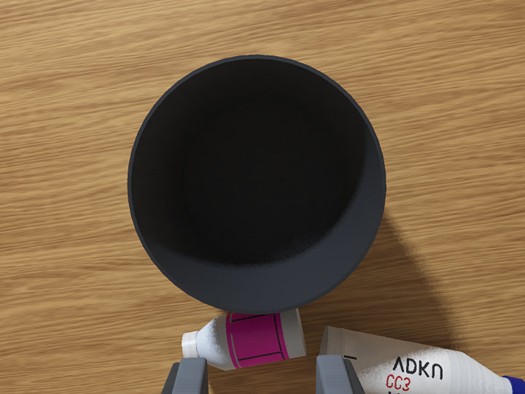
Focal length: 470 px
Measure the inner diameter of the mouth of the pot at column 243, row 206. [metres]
0.19
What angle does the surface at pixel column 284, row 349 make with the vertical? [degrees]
68
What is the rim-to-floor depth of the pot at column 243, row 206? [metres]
0.10
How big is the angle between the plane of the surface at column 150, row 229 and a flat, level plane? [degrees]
82
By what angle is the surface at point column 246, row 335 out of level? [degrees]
22
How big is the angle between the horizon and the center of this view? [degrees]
85
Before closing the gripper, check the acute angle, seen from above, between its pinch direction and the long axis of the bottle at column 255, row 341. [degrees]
11
